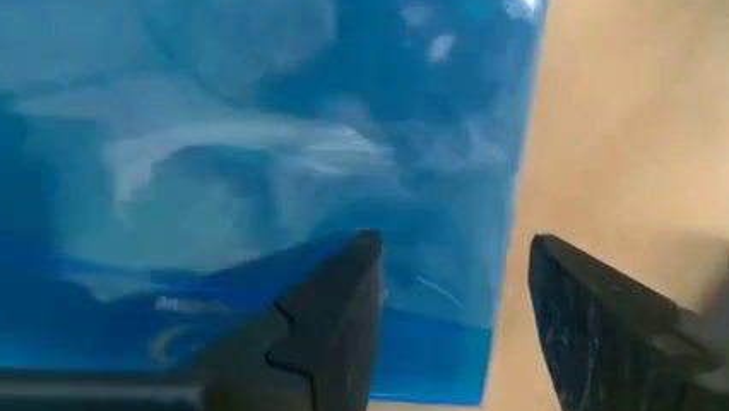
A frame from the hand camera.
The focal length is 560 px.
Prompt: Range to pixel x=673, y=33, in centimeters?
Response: About 15.4 centimeters.

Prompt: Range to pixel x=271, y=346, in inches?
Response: About 2.6 inches.

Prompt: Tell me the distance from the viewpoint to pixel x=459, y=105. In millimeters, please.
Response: About 118 millimeters.

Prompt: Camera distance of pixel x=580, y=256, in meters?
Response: About 0.092 meters.

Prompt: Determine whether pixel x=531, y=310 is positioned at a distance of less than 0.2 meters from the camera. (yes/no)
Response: Yes.

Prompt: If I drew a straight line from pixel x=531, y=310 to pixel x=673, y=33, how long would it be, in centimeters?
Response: About 9.5 centimeters.

